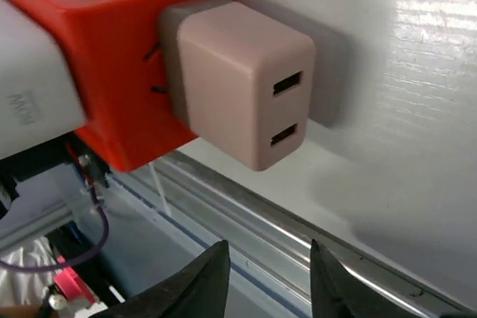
open gripper how much for the beige two-port charger cube at [241, 85]?

5.1 centimeters

Work out how far the beige two-port charger cube at [241, 85] is from the camera's viewpoint.

10.0 centimeters

